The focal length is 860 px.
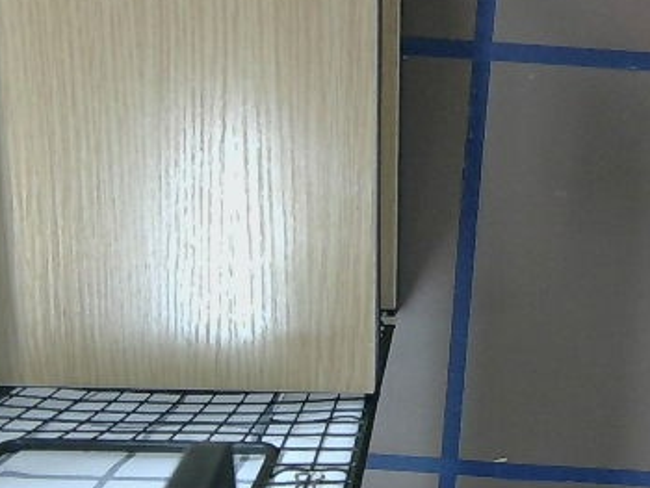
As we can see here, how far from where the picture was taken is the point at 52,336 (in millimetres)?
426

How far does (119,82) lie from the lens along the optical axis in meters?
0.402

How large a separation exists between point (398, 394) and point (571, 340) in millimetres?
102

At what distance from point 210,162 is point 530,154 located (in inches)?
6.86

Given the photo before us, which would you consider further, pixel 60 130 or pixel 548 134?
pixel 548 134

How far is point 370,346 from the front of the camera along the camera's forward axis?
0.418 metres

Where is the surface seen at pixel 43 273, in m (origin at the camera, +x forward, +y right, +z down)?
(0.422, -0.131, 0.014)

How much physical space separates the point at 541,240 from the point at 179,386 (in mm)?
206

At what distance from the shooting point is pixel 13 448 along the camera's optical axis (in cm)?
39.7

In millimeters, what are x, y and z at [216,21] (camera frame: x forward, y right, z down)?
(394, -48, -100)

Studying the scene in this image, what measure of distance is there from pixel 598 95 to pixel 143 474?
297 mm

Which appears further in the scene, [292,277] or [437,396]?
[437,396]

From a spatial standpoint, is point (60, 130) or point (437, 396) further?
point (437, 396)

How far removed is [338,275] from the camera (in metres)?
0.413

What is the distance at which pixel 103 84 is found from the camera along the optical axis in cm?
40.3

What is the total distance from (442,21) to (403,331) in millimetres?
170

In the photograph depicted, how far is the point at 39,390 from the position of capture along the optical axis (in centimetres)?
46.1

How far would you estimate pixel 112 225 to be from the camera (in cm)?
41.2

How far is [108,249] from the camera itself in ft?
1.358

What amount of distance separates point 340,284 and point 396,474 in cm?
13.9

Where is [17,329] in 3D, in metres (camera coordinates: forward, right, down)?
(0.429, -0.145, 0.041)
